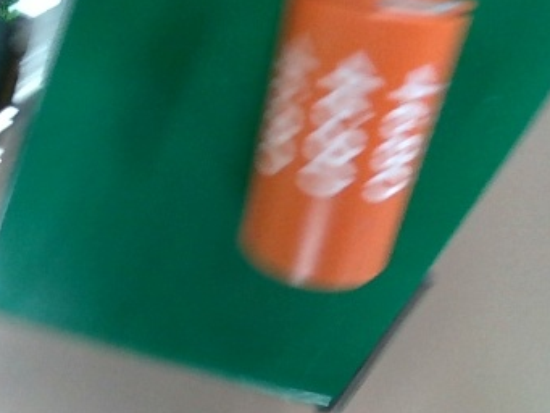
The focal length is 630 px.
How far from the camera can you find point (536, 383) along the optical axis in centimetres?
37.3

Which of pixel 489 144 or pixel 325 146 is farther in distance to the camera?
pixel 489 144

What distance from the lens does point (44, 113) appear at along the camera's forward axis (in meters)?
0.183

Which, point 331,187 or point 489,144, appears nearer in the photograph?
point 331,187

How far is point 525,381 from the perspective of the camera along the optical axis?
1.217 feet

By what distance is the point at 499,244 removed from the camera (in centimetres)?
32.2

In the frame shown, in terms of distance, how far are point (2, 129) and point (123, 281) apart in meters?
0.065

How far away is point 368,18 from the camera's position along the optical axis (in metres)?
0.151

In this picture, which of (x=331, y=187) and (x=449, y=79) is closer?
(x=331, y=187)

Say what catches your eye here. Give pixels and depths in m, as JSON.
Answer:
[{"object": "orange cylinder", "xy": [352, 149], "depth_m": 0.164}]

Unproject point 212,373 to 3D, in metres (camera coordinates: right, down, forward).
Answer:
(-0.025, 0.066, 0.243)

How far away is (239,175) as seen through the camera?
0.665 feet

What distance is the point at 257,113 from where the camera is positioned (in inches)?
7.63

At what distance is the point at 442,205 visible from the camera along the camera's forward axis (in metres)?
0.220

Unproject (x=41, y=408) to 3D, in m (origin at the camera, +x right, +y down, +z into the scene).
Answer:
(-0.126, 0.110, 0.323)

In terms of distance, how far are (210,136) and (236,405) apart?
0.200 meters

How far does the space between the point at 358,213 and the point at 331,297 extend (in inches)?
2.62

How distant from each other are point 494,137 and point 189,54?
102mm
